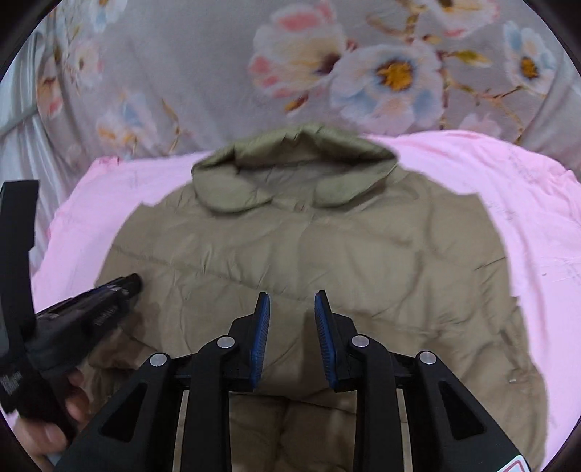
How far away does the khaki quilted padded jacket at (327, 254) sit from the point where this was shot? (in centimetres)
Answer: The estimated depth of the khaki quilted padded jacket at (327, 254) from the camera is 18.3 cm.
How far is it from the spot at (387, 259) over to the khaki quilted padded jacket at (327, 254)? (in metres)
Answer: The khaki quilted padded jacket at (327, 254) lies at a distance from the spot at (387, 259) of about 0.051 m.
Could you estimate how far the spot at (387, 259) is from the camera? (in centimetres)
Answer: The spot at (387, 259) is at a depth of 17.3 cm.
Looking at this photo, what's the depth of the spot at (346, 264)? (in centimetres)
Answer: The distance between the lens and the spot at (346, 264) is 17.7 cm.
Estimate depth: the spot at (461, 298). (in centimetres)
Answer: Looking through the camera, the spot at (461, 298) is about 13.4 cm away.
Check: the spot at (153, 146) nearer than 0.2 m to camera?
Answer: no
